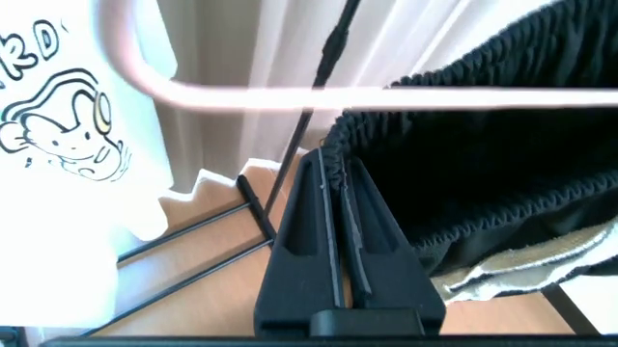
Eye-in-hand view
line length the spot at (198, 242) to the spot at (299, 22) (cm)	83.3
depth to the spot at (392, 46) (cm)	102.4
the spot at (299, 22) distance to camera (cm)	76.3
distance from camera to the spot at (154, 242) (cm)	109.9
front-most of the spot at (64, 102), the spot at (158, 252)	spot at (64, 102)
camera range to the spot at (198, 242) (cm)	116.0
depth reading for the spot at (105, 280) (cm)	62.6
